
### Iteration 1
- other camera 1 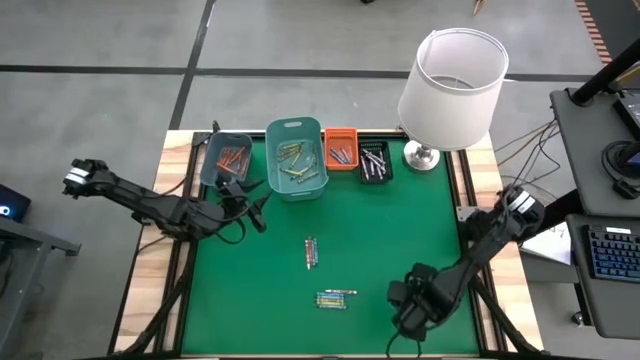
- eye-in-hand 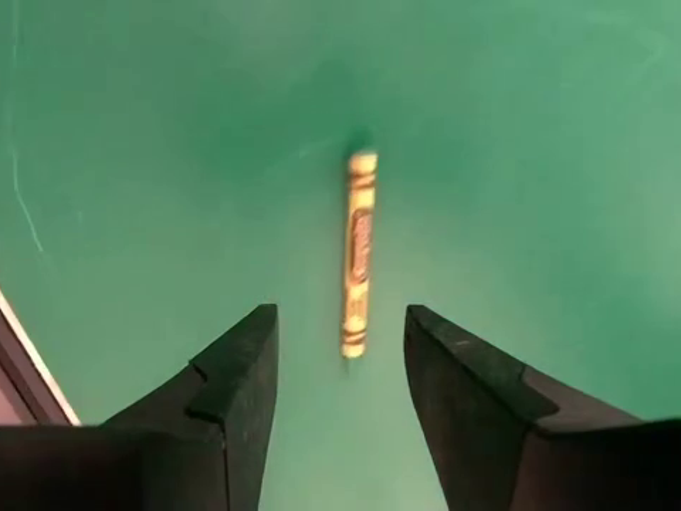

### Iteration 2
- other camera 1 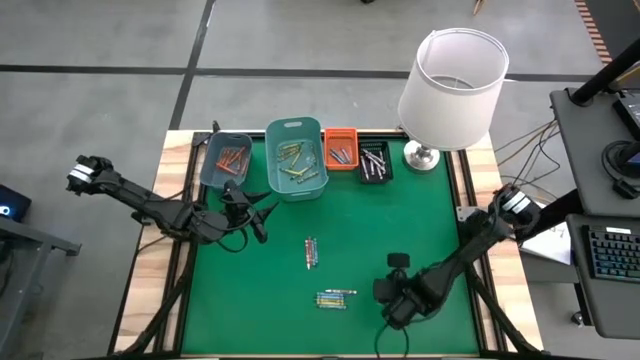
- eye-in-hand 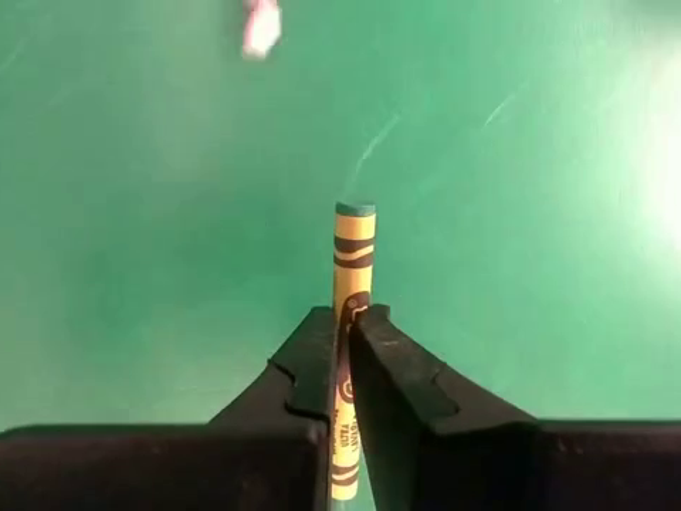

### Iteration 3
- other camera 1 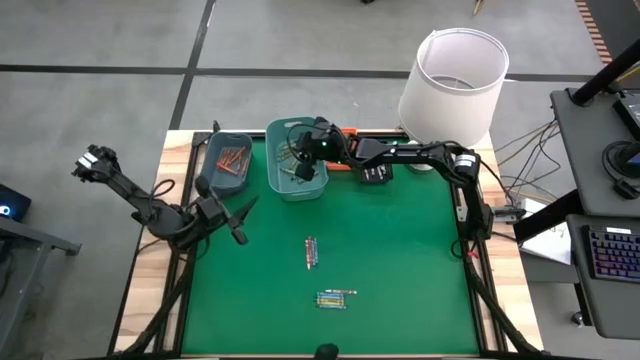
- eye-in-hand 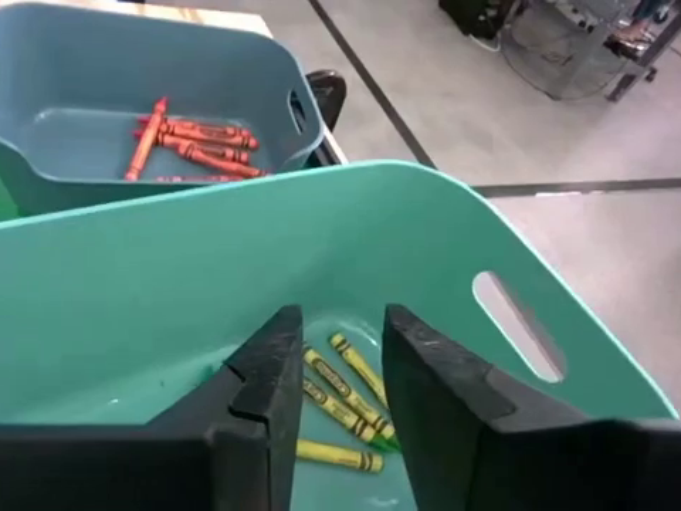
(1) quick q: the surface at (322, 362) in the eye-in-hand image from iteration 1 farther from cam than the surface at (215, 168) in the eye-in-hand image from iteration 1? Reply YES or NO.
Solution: YES
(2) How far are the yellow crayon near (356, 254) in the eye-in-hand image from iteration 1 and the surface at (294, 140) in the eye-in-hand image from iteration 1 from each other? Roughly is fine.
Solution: I'd say 5 centimeters.
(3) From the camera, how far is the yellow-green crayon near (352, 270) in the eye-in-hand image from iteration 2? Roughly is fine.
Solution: The camera is 10 centimeters from the yellow-green crayon near (352, 270) in the eye-in-hand image from iteration 2.
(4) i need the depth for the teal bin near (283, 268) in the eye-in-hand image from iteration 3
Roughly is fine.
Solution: It's 24 centimeters away.
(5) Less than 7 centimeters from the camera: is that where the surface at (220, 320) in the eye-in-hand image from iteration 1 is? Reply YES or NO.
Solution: NO
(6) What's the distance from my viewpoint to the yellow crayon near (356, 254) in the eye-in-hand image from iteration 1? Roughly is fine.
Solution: The yellow crayon near (356, 254) in the eye-in-hand image from iteration 1 sits about 17 centimeters away.
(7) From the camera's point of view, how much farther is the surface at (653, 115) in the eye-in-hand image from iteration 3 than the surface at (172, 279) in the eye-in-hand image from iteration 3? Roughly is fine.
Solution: Close to 291 centimeters.
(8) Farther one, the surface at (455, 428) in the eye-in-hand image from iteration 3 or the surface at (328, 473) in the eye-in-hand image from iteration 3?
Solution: The farther one is the surface at (328, 473) in the eye-in-hand image from iteration 3.
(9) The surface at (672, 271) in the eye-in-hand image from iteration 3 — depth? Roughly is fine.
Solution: Maybe 205 centimeters.
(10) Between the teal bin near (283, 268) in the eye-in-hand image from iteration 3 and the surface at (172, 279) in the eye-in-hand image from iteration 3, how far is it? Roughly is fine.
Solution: 6 centimeters or so.
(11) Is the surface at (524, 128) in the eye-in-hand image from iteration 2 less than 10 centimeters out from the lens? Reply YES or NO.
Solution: NO
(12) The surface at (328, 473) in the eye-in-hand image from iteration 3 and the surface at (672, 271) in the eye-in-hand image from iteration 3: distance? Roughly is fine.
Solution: About 230 centimeters apart.
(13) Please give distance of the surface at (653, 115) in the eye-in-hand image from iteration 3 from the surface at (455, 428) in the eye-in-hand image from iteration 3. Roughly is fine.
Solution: Approximately 377 centimeters.
